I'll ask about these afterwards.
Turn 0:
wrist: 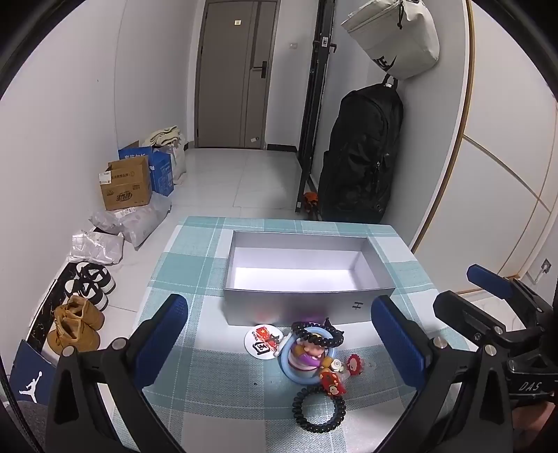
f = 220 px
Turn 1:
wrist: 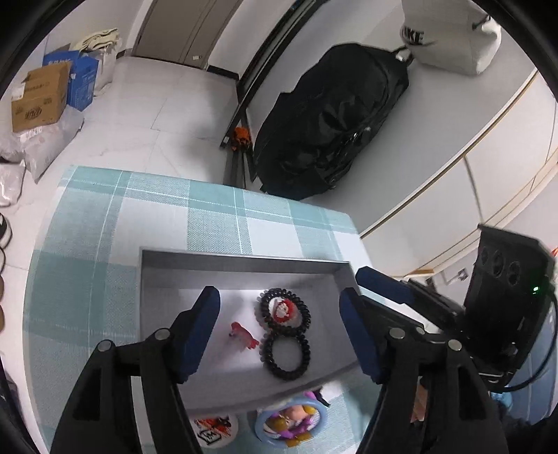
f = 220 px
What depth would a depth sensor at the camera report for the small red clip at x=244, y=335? 15.8 cm or so.
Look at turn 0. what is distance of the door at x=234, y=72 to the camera The door at x=234, y=72 sits about 180.4 cm away.
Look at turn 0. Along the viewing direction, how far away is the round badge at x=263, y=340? The camera is 20.6 cm from the round badge at x=263, y=340.
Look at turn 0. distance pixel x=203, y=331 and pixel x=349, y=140 It's about 53.5 cm.
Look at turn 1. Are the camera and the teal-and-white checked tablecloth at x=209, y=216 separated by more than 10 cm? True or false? true
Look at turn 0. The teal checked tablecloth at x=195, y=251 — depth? The depth is 31.2 cm.
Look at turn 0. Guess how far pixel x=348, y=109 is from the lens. It's about 50.5 cm away.
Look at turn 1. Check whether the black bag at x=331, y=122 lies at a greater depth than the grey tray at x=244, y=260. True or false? true
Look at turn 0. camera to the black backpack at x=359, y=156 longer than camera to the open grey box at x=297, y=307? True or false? true
